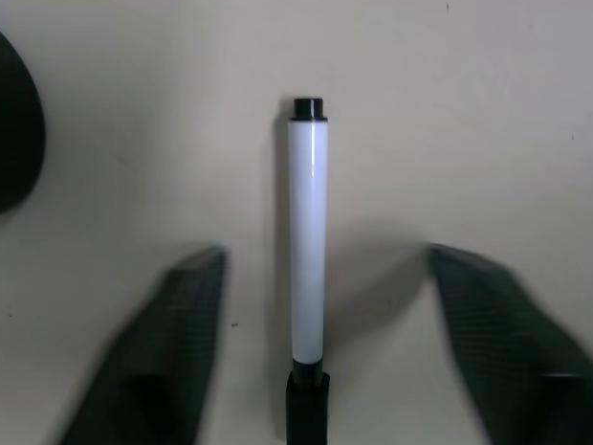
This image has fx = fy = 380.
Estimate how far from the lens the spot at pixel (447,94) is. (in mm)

~83 millimetres

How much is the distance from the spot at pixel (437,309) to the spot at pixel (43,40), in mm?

~116 millimetres

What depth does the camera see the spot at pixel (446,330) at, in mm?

~94 millimetres

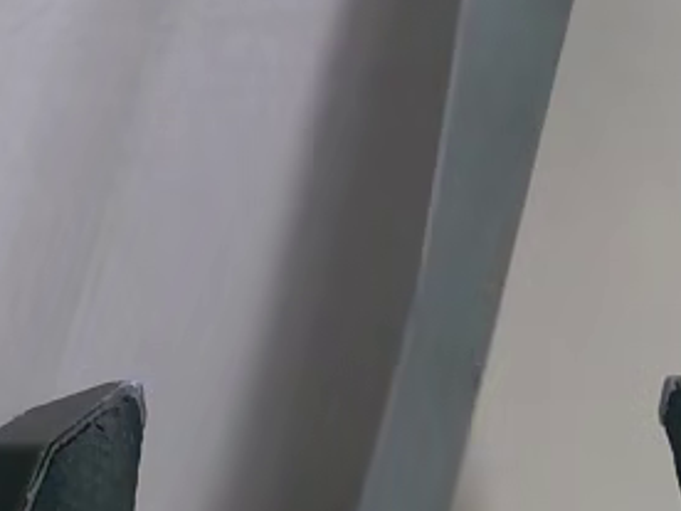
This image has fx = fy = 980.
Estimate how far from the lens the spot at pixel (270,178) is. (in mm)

~134 millimetres

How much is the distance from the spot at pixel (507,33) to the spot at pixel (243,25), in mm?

~38 millimetres

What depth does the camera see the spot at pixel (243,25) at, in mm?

~142 millimetres

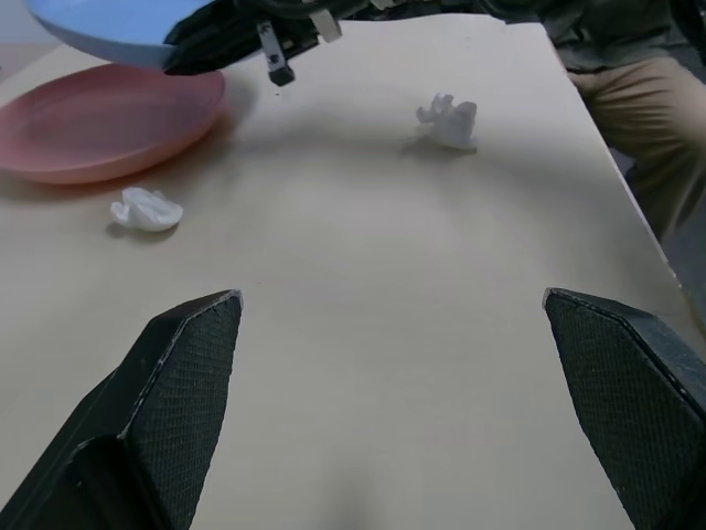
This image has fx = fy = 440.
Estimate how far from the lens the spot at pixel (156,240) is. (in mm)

~264 millimetres

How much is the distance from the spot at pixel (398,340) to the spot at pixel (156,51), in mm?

~238 millimetres

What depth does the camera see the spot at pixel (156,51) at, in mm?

~273 millimetres

